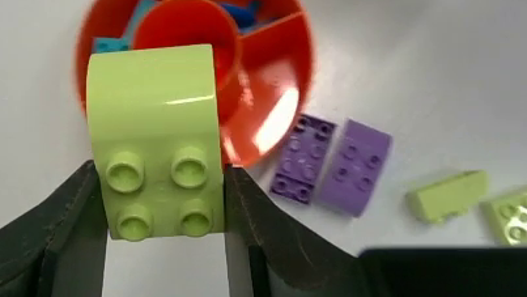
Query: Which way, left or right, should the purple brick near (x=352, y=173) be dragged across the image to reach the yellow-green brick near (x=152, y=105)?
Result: left
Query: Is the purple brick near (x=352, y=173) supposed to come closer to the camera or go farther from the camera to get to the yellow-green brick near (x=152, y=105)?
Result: closer
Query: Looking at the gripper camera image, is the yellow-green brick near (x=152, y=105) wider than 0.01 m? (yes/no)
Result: yes
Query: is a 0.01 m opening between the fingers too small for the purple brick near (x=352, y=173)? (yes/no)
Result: yes
